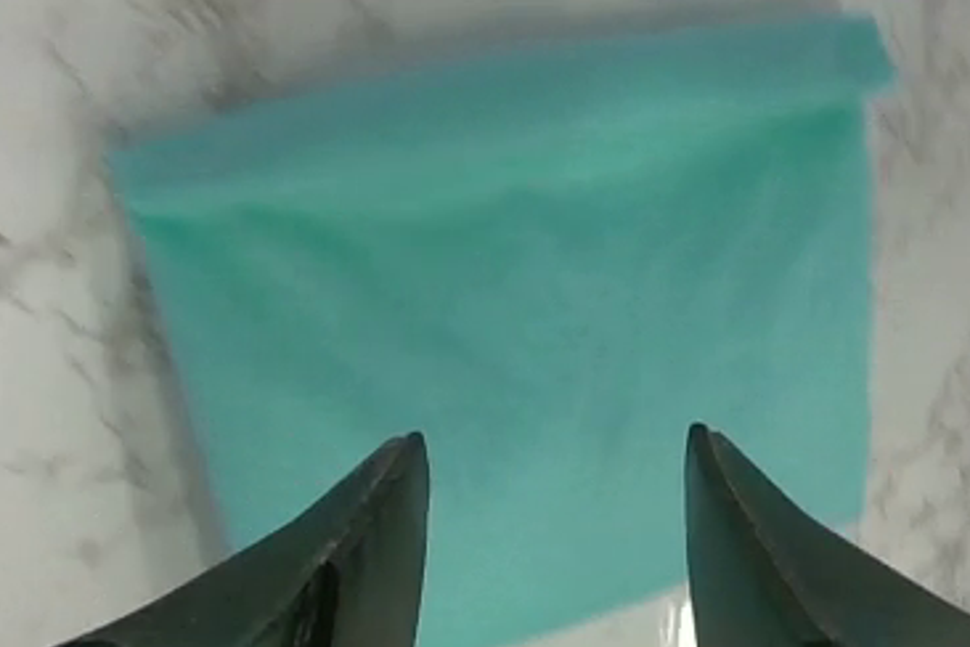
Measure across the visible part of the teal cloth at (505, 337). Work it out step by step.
Physical span ≈ 23.1 cm
Opposite edges: (196, 434), (867, 224)
Span in pixels = √((867 − 196)² + (434 − 224)²) = 703 px
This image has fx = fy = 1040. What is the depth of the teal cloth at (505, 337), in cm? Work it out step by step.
Depth = focal length × physical span ÷ span in pixels = 1040 × 23.1 ÷ 703 = 34.2 cm
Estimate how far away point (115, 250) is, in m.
0.286
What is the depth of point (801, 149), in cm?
34.4
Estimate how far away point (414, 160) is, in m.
0.292
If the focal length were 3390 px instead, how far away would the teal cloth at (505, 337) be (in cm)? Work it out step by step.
Depth = focal length × physical span ÷ span in pixels = 3390 × 23.1 ÷ 703 = 111.4 cm
